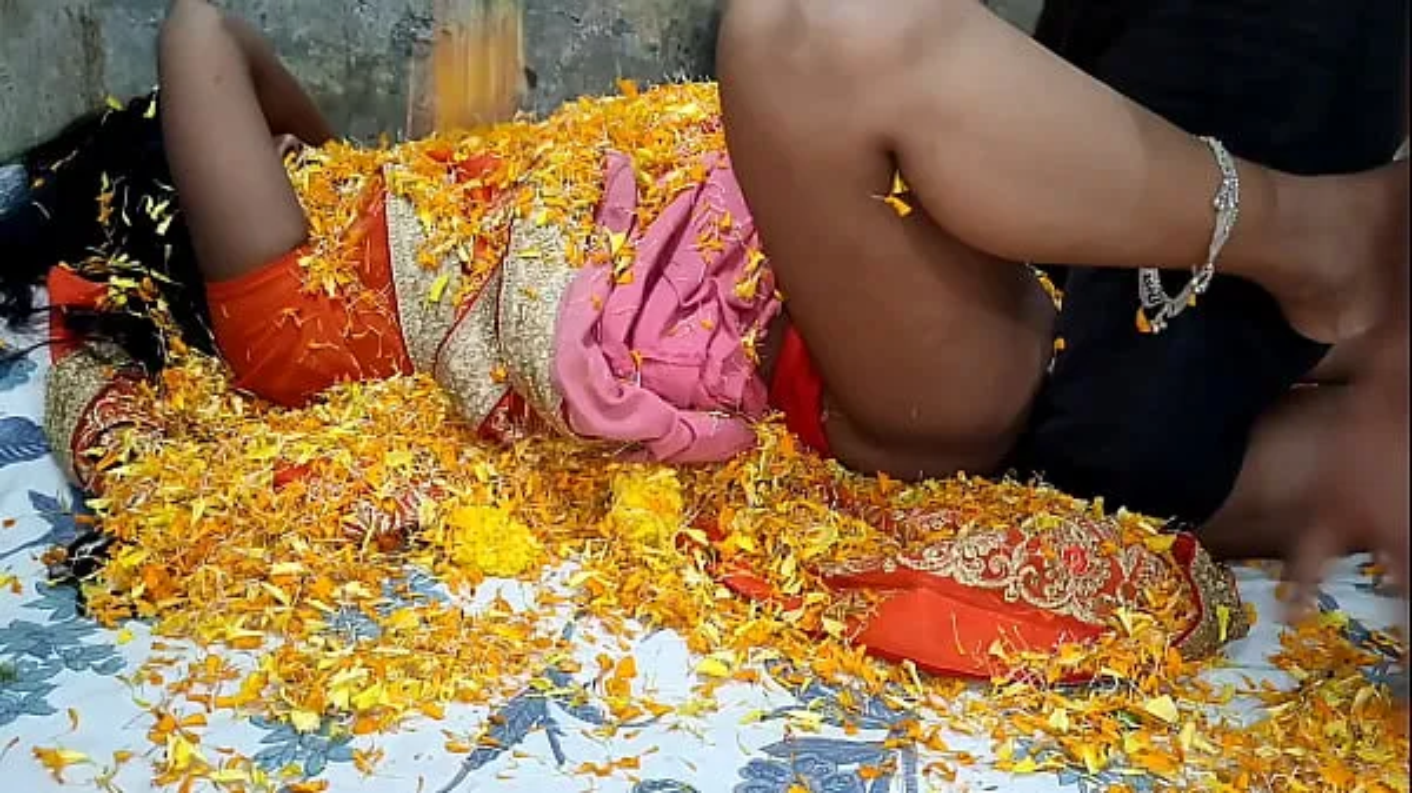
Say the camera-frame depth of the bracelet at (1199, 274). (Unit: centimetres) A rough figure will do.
The depth is 144 cm.

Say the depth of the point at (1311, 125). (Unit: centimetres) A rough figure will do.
The depth is 148 cm.

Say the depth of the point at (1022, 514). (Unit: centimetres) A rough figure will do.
The depth is 160 cm.

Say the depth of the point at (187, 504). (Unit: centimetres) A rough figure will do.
The depth is 169 cm.

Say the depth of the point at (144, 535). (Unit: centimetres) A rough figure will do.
The depth is 167 cm.

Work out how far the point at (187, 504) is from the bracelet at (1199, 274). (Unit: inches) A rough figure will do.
My estimate is 27 in.

